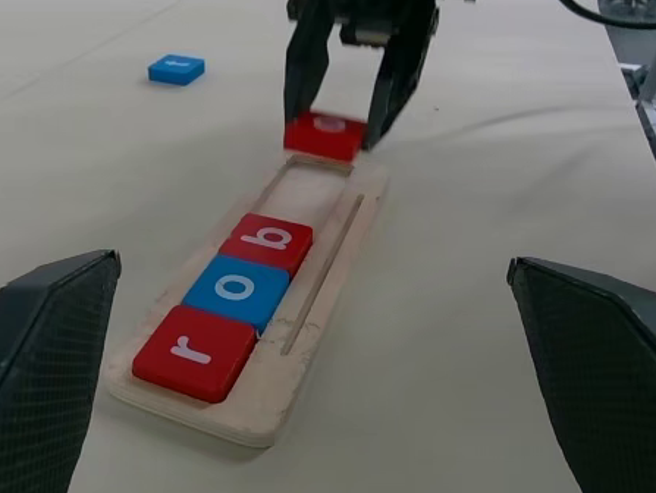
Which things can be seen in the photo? There are red and blue lettered tiles, a wooden tray, black gripper fingers, a cable and a pale table.
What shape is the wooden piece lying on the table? It is a long, flat rectangle with rounded corners.
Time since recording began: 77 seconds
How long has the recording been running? 77 seconds
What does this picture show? A black gripper holds a red tile at the far end of a wooden tray that already has three lettered tiles in it, on a pale table.
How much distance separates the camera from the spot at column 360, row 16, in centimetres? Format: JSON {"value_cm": 26.6}
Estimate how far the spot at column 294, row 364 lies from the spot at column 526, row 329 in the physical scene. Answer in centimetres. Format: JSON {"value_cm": 8.9}
